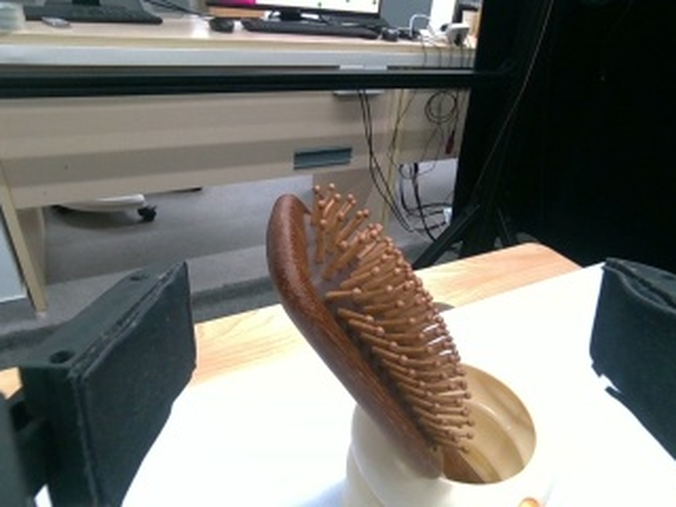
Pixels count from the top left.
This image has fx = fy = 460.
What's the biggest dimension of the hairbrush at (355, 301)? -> 0.118 metres
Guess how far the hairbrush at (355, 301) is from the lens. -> 0.148 metres
